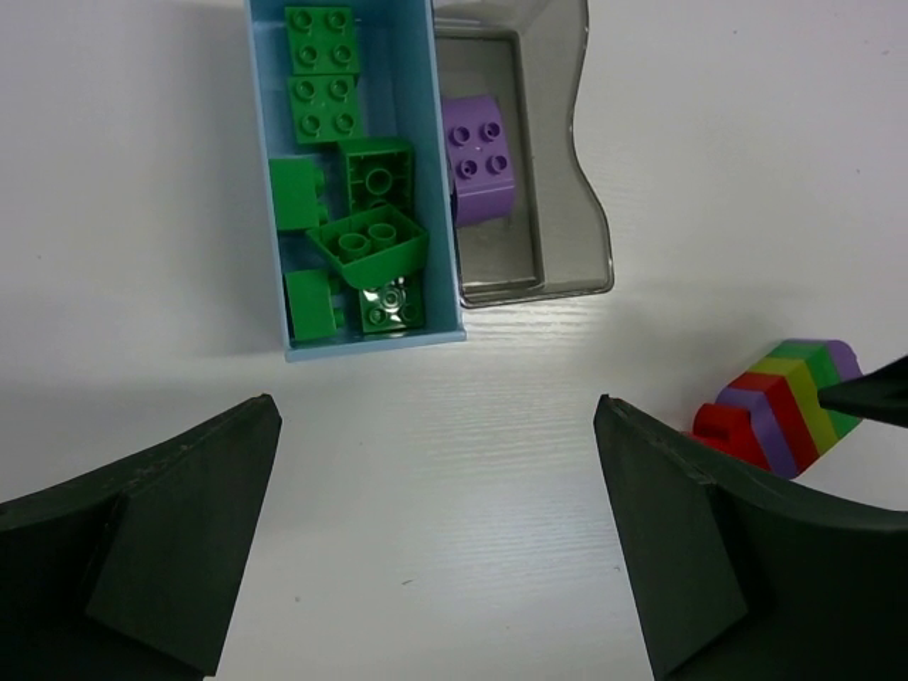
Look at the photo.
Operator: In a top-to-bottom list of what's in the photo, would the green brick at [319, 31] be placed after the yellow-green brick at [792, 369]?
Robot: no
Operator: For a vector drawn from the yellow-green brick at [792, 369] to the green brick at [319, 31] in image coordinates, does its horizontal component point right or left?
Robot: left
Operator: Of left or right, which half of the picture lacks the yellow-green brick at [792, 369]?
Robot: left
